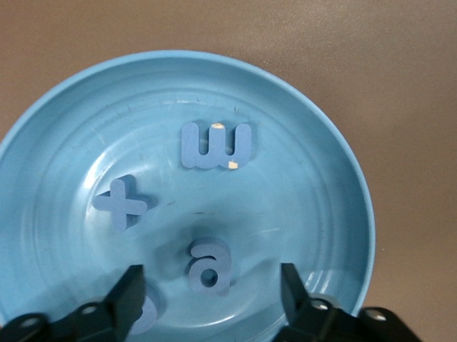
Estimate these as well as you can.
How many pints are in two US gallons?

16 pints

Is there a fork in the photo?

No, there isn't.

lateral/vertical alignment correction for the plate near (335, 179)
(in mm) No need to be exact.

right: 67 and up: 58

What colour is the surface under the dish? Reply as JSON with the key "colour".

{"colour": "brown"}

Figure out the distance from the fingertips to the blue w-shaped letter near (216, 147). (in mm) No need to be exact.

76

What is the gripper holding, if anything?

The gripper isn't holding anything; its jaws are open.

